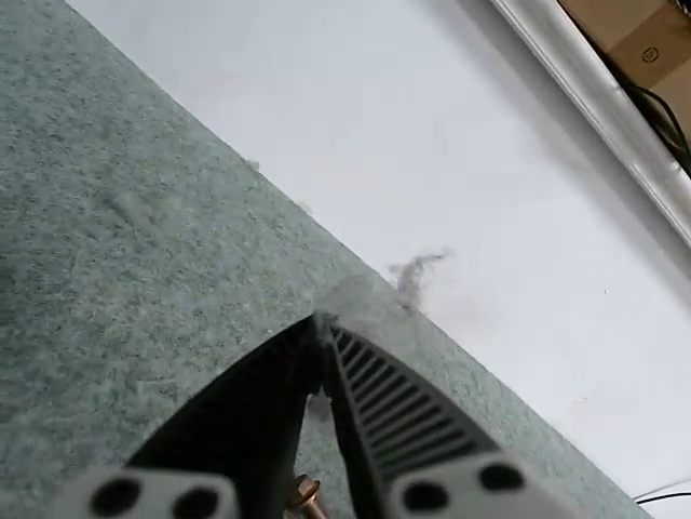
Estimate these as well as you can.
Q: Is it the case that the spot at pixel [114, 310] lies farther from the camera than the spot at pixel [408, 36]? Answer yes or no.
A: no
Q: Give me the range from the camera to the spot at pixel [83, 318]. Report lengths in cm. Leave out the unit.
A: 22.0
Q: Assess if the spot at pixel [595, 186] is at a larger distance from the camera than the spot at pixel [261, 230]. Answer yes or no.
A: yes
